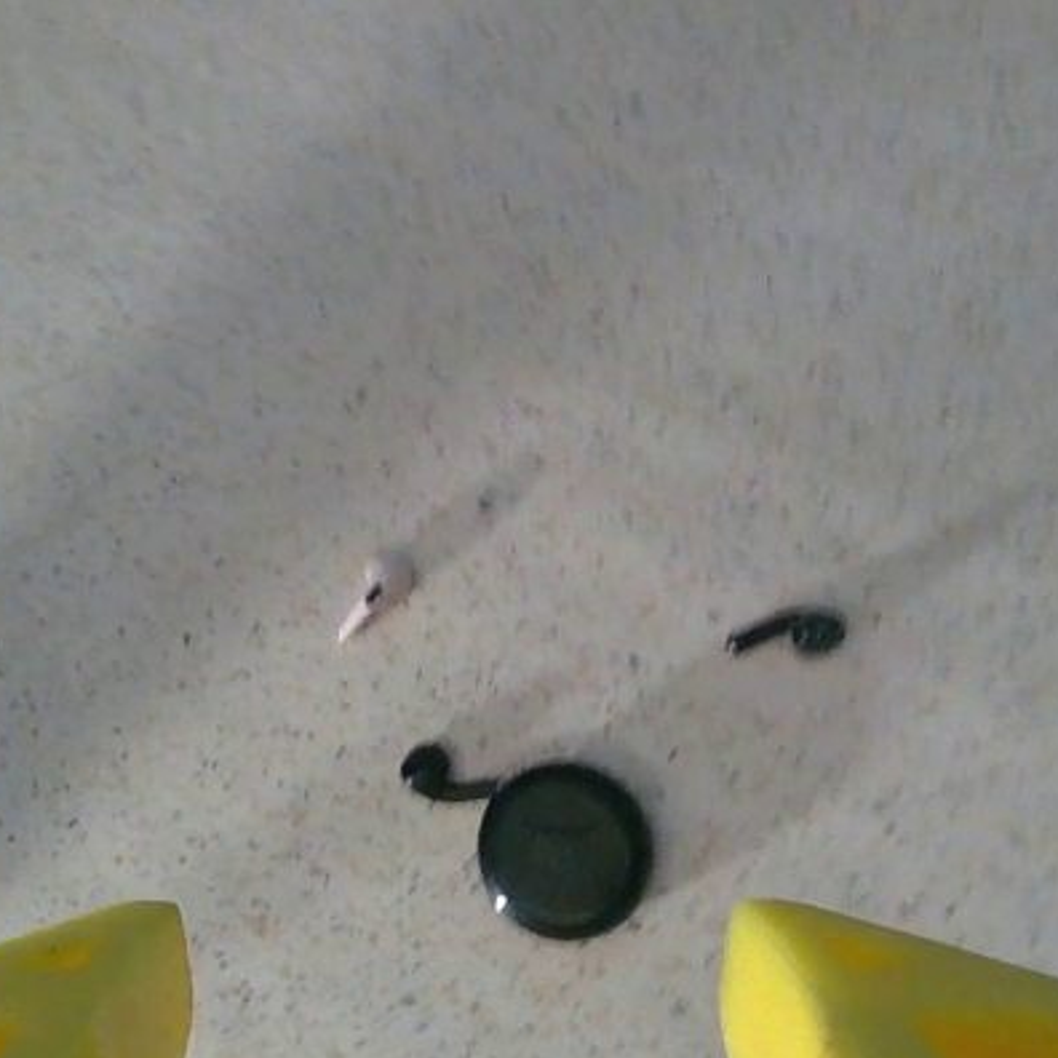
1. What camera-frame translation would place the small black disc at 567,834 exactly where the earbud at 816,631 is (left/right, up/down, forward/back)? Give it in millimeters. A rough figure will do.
right by 69, then up by 55, then forward by 3
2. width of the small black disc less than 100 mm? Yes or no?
yes
